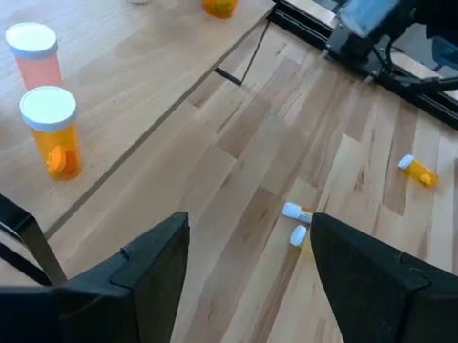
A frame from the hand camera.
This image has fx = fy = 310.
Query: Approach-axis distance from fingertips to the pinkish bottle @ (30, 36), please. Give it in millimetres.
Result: 100 millimetres
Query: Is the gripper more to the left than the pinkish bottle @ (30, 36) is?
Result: No
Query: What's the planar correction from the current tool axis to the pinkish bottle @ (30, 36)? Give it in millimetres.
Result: 127 millimetres left, 70 millimetres up
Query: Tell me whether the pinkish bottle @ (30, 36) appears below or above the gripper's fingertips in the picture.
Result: Above
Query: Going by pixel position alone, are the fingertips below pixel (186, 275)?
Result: No
